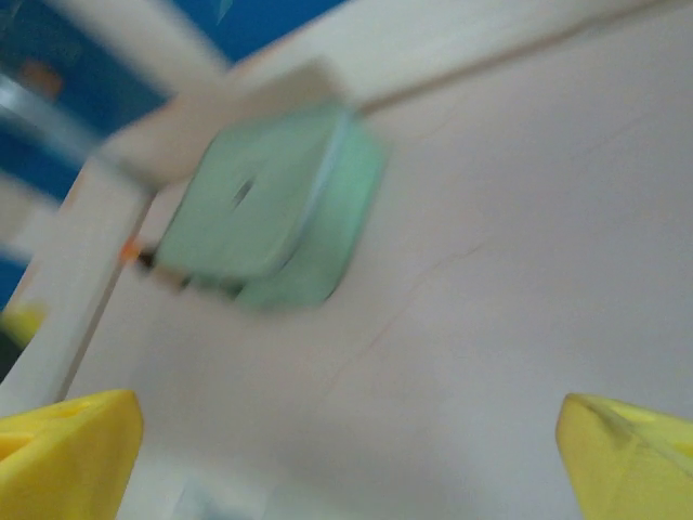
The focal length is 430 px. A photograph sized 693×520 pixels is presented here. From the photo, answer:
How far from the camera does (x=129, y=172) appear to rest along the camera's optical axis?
33.91 inches

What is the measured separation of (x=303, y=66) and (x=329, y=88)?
0.147 feet

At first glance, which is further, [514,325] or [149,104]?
[149,104]

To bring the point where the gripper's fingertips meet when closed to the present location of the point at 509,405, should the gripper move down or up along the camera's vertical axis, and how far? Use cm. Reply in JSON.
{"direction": "down", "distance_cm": 7.2}

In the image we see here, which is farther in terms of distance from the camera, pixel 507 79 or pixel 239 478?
pixel 507 79

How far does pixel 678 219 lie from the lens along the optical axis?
29.6 centimetres

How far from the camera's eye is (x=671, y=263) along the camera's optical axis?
0.29 metres

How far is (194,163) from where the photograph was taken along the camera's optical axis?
78.6cm

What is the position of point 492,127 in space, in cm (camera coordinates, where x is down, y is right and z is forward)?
(-13.6, 15.1, 43.4)

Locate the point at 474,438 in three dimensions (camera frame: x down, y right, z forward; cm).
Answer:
(13.0, 9.5, 31.0)

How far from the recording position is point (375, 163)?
502 mm

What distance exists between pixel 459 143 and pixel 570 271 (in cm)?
19.0

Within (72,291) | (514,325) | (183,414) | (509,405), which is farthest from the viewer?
(72,291)

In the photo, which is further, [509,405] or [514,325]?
[514,325]

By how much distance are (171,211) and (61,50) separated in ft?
0.97

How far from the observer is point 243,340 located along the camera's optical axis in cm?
50.8

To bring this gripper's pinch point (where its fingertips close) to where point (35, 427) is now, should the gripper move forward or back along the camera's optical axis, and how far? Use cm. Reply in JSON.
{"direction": "back", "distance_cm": 2.1}

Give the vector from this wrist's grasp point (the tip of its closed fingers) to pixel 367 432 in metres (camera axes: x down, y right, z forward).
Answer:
(0.114, 0.018, 0.268)

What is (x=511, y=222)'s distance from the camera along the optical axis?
0.37 meters

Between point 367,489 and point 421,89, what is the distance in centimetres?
44.7

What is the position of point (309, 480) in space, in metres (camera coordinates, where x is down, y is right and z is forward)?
(0.195, -0.031, 0.374)

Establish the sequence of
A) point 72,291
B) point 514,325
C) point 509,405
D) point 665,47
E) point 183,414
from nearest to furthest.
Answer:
point 509,405, point 514,325, point 665,47, point 183,414, point 72,291

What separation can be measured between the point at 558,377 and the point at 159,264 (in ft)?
1.49

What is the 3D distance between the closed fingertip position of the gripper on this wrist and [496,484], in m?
0.25

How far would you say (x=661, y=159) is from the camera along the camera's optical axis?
1.054 feet

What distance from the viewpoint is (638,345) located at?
0.28 m

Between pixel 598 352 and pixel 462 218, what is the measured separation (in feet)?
0.55
